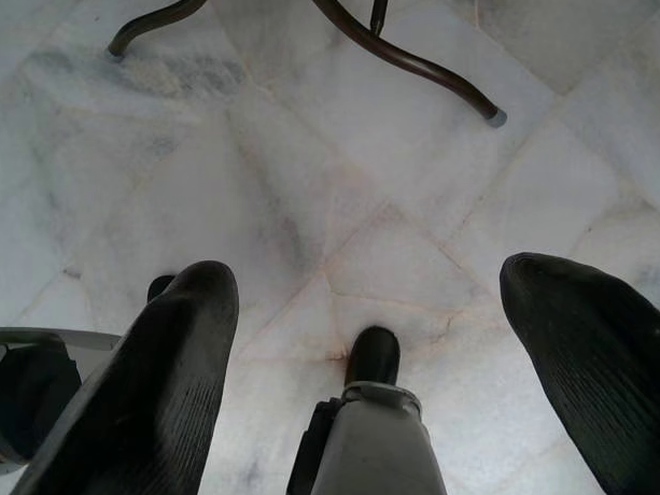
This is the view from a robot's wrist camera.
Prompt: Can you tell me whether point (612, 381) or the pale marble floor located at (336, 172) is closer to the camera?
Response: Point (612, 381)

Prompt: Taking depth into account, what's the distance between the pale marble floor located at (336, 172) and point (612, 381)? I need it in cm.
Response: 62.3 centimeters

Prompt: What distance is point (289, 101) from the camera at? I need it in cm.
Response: 69.1 centimeters

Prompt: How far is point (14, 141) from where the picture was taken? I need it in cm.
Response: 72.8 centimeters

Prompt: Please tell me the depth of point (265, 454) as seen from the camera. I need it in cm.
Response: 63.9 centimeters

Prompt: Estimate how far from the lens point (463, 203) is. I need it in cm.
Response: 65.3 centimeters

